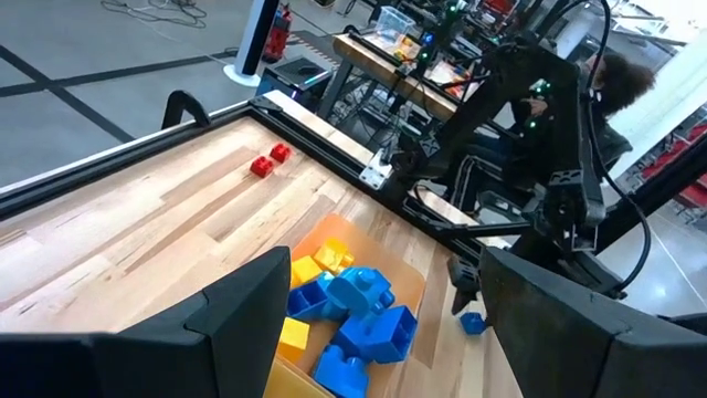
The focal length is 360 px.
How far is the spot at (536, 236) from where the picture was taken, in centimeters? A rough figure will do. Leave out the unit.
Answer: 51
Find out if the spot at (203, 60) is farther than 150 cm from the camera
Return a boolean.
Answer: True
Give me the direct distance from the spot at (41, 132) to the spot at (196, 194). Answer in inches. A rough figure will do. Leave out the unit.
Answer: 65
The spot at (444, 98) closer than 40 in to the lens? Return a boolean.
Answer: False
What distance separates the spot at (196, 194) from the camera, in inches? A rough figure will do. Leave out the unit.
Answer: 22
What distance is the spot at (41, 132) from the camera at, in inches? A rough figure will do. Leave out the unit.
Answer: 65
